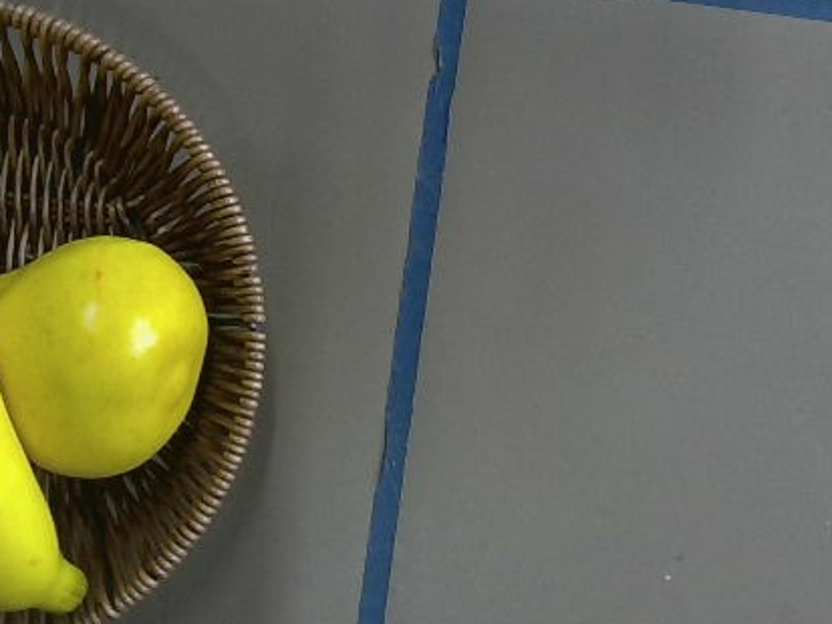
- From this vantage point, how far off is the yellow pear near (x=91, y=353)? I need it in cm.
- around 27.7 cm
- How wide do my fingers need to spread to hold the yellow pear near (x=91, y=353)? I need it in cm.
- around 6.4 cm
